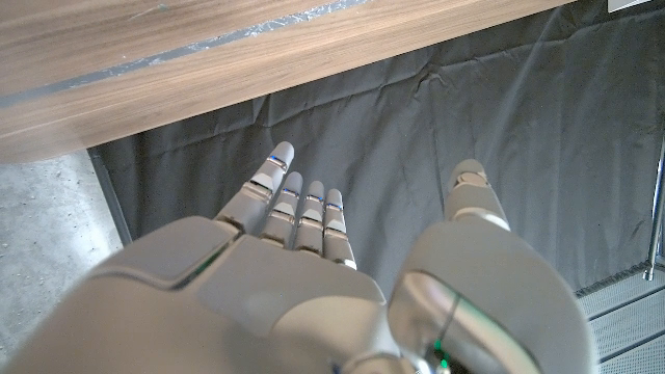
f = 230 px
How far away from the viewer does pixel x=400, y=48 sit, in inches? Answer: approx. 18.9 inches
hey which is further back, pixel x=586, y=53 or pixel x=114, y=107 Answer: pixel x=586, y=53
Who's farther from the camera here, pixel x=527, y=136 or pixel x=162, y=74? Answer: pixel x=527, y=136
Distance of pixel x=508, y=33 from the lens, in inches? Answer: approx. 22.6 inches
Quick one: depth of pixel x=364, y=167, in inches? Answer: approx. 22.5 inches
